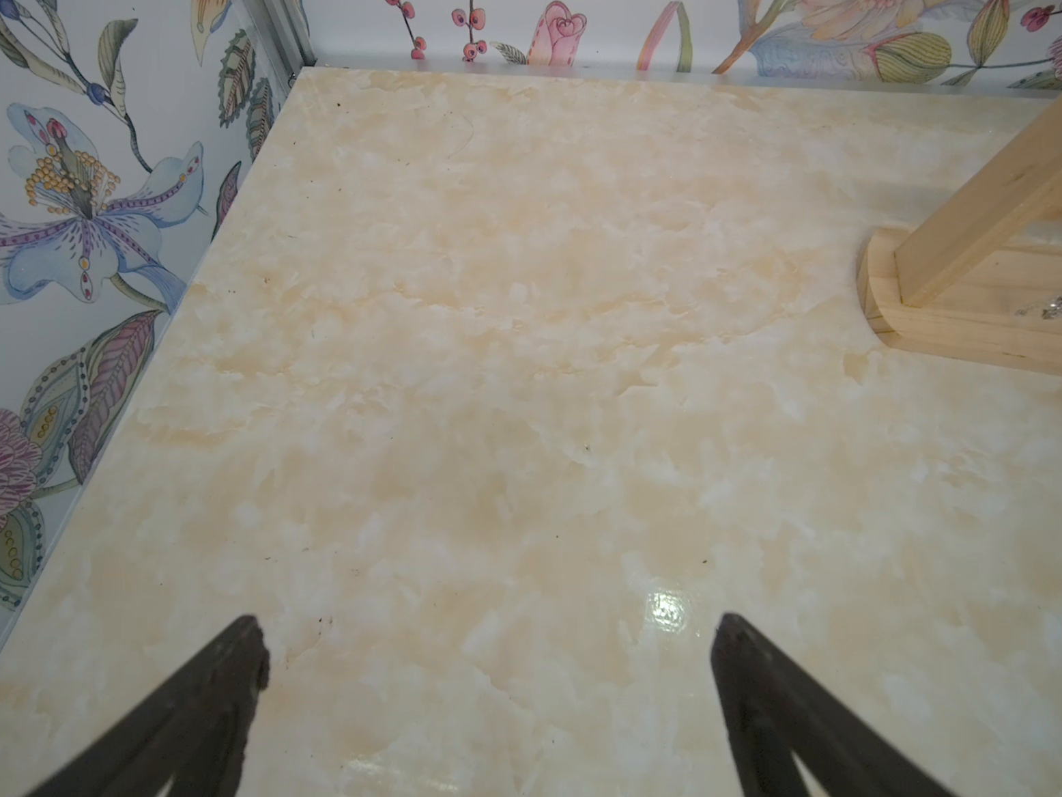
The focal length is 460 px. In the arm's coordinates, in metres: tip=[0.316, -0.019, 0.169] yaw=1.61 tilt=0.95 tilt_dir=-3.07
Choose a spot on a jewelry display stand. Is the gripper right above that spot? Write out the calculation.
Jewelry display stand: pixel (972, 298)
Where the gripper would land: (509, 641)
Offset right in the picture ~ 0.296 m
Offset up in the picture ~ 0.176 m
Picture right, in the arm's axes = (cos(yaw), sin(yaw)) = (cos(1.61), sin(1.61)) = (-0.039, 0.999)
Picture up, in the arm's axes = (-sin(yaw), cos(yaw)) = (-0.999, -0.039)
Move = offset right * picture right + offset up * picture up = 0.296 * (-0.039, 0.999) + 0.176 * (-0.999, -0.039) = (-0.187, 0.289) m
Goal = tip + move = (0.316, -0.019) + (-0.187, 0.289) = (0.129, 0.270) m
Length of the move = sqrt((-0.187)**2 + 0.289**2) = 0.344 m
Lined up (within 0.02 m)? 0.344 >= 0.02, so no
